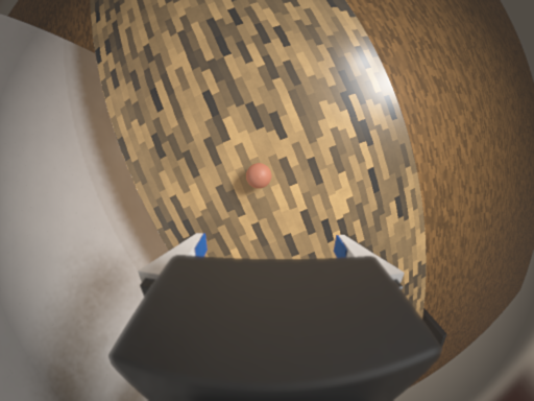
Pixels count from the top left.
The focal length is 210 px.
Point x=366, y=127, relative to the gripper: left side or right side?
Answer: right
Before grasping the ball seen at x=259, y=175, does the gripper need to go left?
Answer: Yes.
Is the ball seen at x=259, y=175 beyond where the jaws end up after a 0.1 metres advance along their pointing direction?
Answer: Yes.
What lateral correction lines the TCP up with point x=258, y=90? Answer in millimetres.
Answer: left by 17
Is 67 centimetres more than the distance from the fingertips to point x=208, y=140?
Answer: Yes.
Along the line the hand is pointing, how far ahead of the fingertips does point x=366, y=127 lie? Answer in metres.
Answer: 0.276
